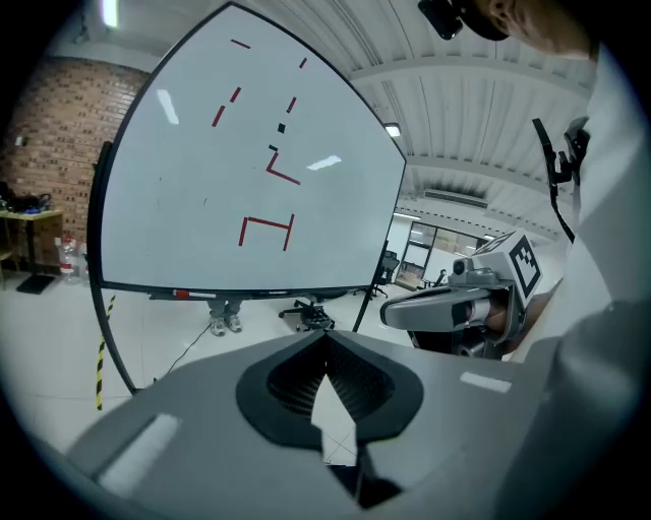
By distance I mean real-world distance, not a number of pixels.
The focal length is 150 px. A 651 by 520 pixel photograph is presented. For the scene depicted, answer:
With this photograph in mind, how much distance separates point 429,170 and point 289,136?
3.372 m

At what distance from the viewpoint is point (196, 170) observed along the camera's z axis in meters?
0.263

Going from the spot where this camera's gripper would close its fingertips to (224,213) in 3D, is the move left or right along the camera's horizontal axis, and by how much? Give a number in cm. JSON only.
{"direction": "left", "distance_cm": 26.6}

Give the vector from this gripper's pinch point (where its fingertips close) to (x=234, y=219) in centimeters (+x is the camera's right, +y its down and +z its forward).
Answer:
(-24.9, -15.6, 25.3)

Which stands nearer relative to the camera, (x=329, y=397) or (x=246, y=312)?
(x=329, y=397)

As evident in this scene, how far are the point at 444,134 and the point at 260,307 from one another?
3504 mm

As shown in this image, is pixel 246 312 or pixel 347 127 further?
pixel 246 312

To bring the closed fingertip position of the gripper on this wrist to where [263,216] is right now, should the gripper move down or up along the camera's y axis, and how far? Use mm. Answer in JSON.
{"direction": "up", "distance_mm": 174}

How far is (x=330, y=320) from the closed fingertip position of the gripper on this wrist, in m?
1.697

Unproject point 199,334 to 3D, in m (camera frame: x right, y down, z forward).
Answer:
(-1.165, 0.705, 1.095)

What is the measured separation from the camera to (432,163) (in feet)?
6.928

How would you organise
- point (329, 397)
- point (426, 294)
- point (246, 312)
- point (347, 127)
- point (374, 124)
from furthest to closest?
point (246, 312) → point (329, 397) → point (374, 124) → point (347, 127) → point (426, 294)

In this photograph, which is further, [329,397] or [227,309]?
[227,309]

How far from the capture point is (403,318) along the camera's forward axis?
12.6 cm

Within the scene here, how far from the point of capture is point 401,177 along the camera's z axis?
0.883 metres

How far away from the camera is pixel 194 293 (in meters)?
0.321

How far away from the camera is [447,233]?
482.7cm

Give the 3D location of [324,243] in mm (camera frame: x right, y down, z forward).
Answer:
(-4, -62, 607)

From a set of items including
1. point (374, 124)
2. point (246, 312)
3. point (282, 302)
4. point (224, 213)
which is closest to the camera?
point (224, 213)

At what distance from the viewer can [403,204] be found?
191.70 inches

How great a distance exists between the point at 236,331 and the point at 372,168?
1755 mm

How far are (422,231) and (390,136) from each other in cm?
561.8

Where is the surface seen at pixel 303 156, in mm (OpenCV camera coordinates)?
(-71, -324, 432)

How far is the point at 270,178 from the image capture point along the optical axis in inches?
15.32

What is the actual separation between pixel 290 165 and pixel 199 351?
150.8cm

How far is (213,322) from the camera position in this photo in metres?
1.215

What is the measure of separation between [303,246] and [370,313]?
2739 millimetres
